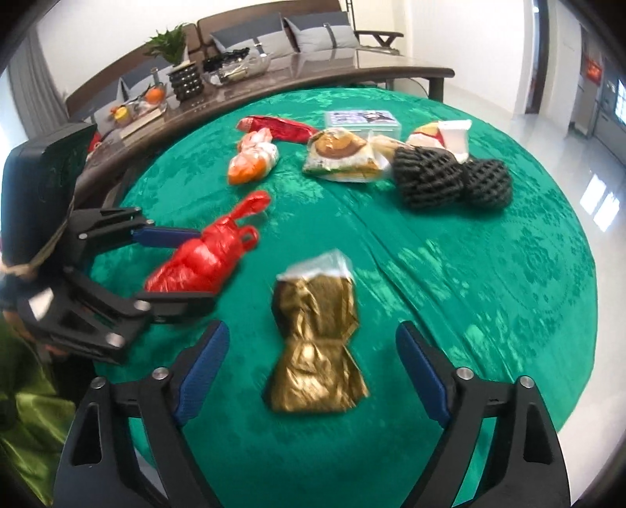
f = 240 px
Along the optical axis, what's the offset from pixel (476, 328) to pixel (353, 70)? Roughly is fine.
37 centimetres.

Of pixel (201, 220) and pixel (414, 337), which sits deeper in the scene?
Pixel (201, 220).

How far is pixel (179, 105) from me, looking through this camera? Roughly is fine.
55 centimetres.

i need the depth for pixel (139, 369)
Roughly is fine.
14 centimetres.

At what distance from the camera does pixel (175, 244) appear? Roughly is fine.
18 centimetres.

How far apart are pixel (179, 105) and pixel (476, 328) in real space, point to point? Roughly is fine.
84 centimetres.

